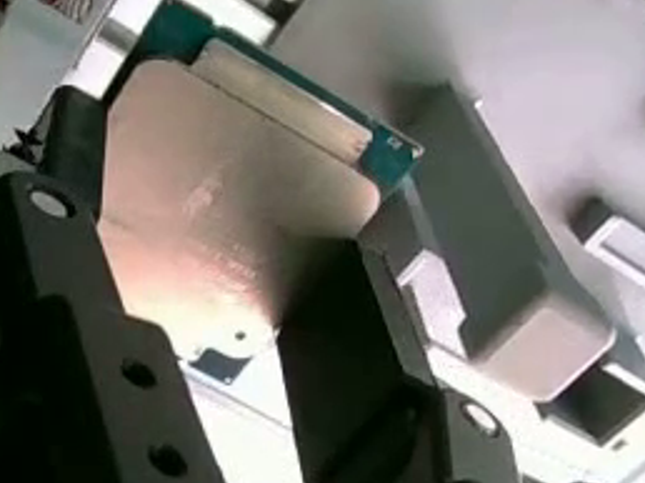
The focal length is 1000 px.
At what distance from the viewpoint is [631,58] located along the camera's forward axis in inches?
15.03

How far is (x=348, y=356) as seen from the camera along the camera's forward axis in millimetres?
137

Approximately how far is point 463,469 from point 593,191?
314mm

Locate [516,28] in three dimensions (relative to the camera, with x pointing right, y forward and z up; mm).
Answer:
(67, 371, 75)

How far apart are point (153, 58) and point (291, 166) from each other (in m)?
0.025

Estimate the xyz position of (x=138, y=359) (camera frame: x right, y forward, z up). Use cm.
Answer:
(-1.6, 8.7, -1.0)

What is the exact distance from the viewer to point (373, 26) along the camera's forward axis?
36.4 centimetres

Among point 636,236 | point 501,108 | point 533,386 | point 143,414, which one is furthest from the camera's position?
point 636,236

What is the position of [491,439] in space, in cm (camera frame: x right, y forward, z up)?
(1.9, 12.0, -2.3)

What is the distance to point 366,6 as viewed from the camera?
36.0 cm

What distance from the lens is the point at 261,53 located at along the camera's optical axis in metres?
0.140

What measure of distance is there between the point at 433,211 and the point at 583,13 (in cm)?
9.3

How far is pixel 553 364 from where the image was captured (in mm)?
270

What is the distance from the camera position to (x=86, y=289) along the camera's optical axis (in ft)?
0.313

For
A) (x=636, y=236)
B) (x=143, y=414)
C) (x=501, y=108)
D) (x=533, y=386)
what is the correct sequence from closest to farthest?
(x=143, y=414)
(x=533, y=386)
(x=501, y=108)
(x=636, y=236)

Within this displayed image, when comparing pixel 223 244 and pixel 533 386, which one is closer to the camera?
pixel 223 244

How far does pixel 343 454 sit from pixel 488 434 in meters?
0.020

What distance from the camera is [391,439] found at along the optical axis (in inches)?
4.82

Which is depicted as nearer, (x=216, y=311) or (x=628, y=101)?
(x=216, y=311)

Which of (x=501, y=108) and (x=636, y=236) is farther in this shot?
(x=636, y=236)

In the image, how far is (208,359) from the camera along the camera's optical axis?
6.41 inches

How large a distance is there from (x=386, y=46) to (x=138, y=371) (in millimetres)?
295

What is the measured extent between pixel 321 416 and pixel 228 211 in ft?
0.105
